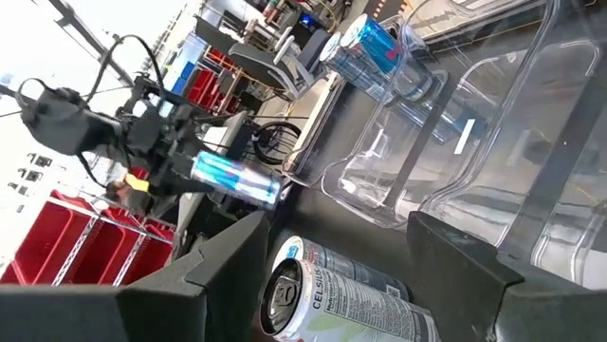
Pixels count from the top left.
Distance from the end of the fingers to the drink can seen at 298,248, please. Answer in centimeters. Answer: 17.4 cm.
How far back from the lens is the blue-silver can seen at 218,171 in centimeters? Answer: 47.6 cm.
By how much, and which way, is the blue-silver can seen at 218,171 off to the side of the gripper in centimeters? Answer: 14.9 cm to the left.
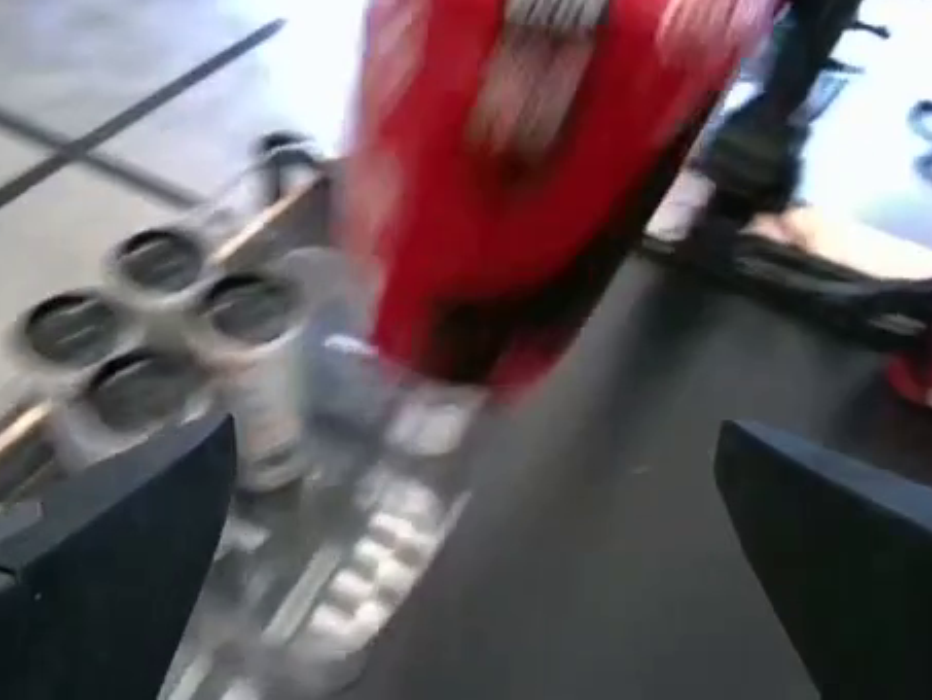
Distance from the end of the fingers to the silver can seen at 75,330, please. Answer in centimeters. Answer: 30.5 cm.
How far back from the lens is the drink can seen at 145,394 in centimeters? Answer: 32.8 cm.
By how much, and which way, is the drink can seen at 145,394 off to the side of the gripper in centimeters? Answer: 14.5 cm to the left.
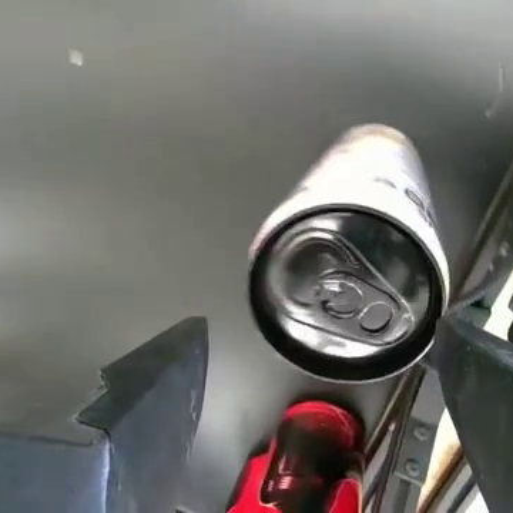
Distance from the end of the fingers to the silver can seen at 348,264, please. Answer in centimeters. Answer: 3.6 cm.
